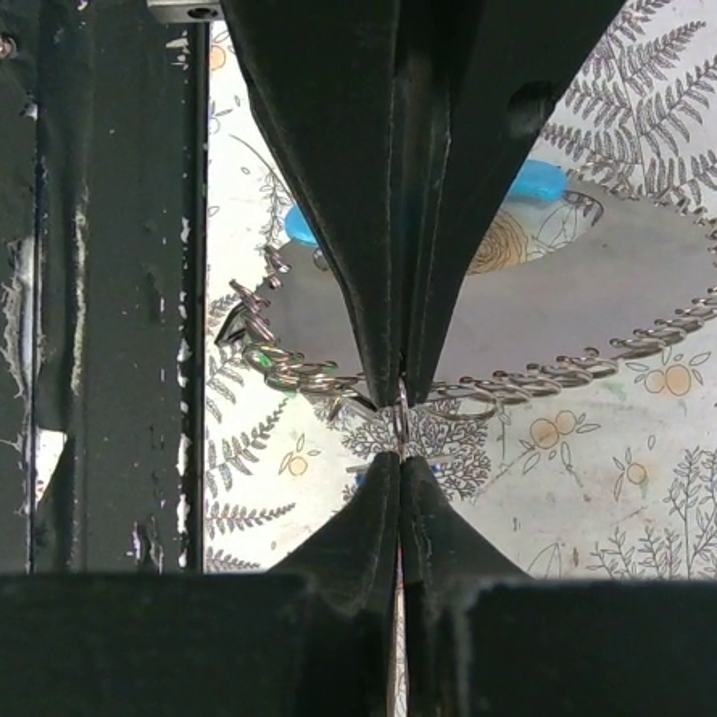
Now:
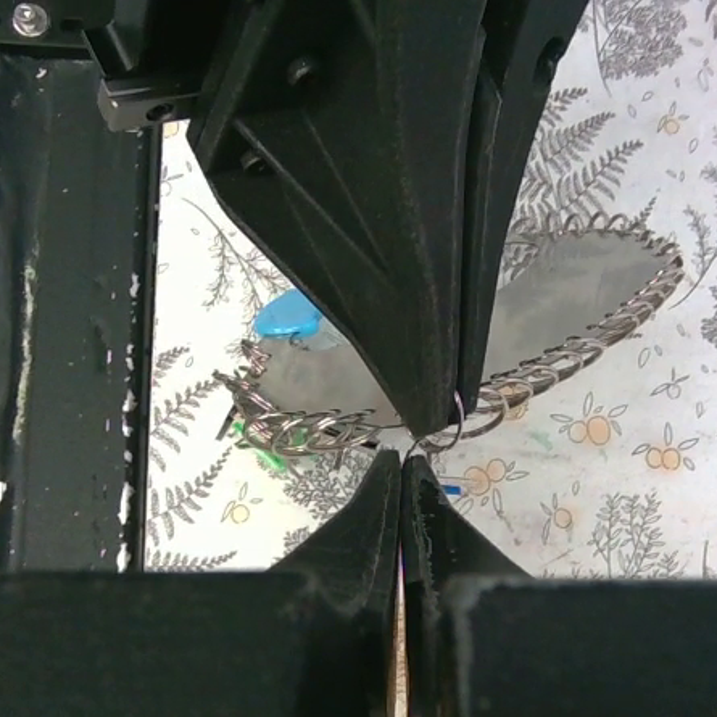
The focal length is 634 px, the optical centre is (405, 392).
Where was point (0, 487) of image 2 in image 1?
[61, 437]
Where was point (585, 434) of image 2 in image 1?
[663, 384]
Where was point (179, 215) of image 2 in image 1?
[228, 153]
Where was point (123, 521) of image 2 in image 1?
[181, 472]
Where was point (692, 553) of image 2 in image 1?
out of view
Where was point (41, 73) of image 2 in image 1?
[82, 5]
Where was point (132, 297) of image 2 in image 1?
[183, 242]
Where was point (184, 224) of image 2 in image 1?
[234, 163]
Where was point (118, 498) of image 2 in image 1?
[176, 449]
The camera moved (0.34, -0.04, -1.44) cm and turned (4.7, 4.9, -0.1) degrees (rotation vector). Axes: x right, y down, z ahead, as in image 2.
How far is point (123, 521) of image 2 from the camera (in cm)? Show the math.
In image 1: (181, 472)
Lens distortion: small
With the camera's turn undone = (181, 472) rotated by (-4.7, -4.9, 0.1) degrees = (114, 529)
Parallax in x = 114 - 123 = -9 px, too small to triangulate
Depth ≈ 25.6 cm
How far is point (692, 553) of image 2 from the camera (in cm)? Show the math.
In image 1: out of view, so can't triangulate
Depth ≈ 28.2 cm
